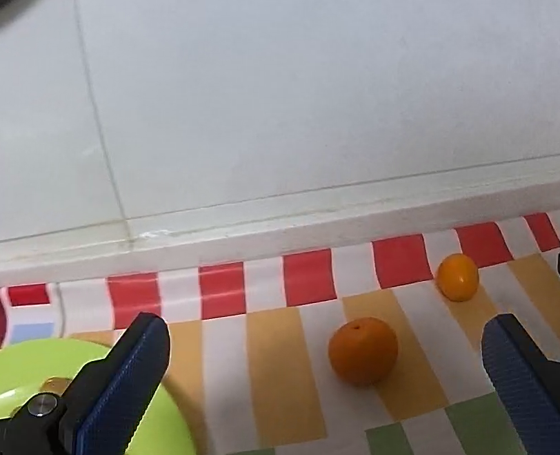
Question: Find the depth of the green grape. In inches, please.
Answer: not in view

Question: Compute the depth of the smaller orange in camera coordinates. In inches, please.
Answer: 11.0 inches

